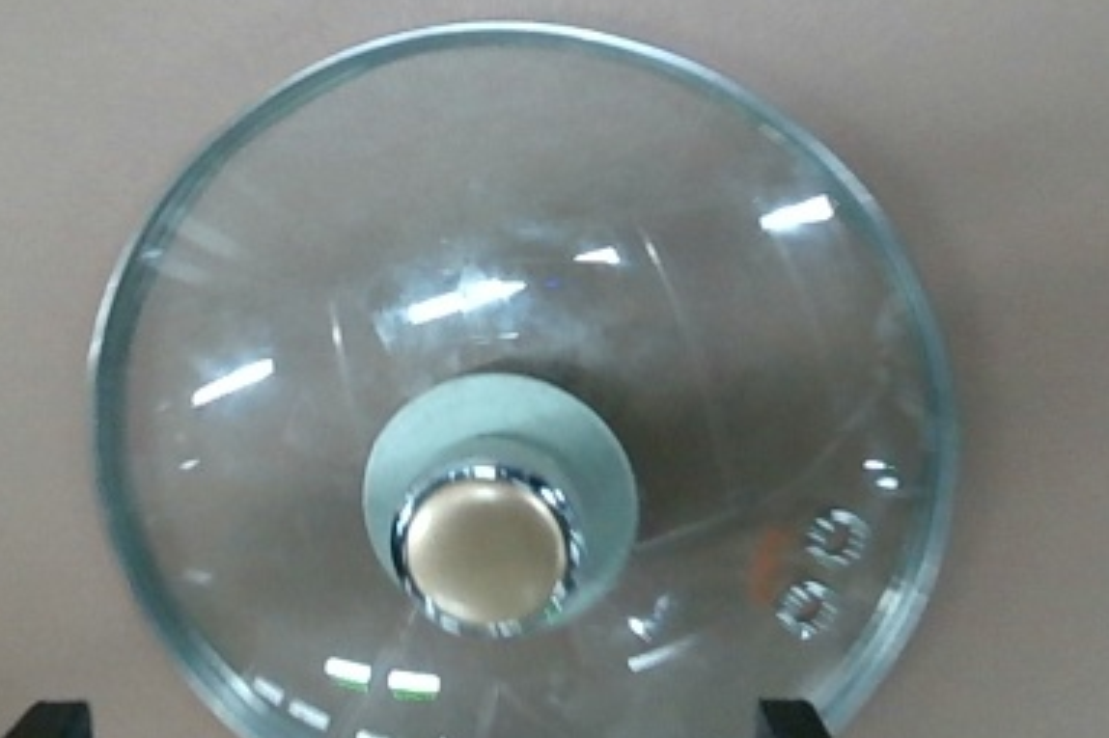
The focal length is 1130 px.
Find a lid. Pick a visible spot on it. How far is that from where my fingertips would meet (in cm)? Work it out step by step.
Where the fingertips would meet: at (428, 726), depth ≈ 16.4 cm
Lid: at (525, 406), depth ≈ 27.6 cm
Forward = object depth − fingertip depth = 27.6 − 16.4 = 11.2 cm
Right of the fingertips ≈ 1.7 cm
Down from the fingertips ≈ -3.7 cm
Straight-line distance = √(forward² + right² + down²) = √(11.2² + 1.7² + (-3.7)²) = 11.9 cm
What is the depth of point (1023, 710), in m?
0.316
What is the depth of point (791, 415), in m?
0.300
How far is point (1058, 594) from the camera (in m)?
0.307
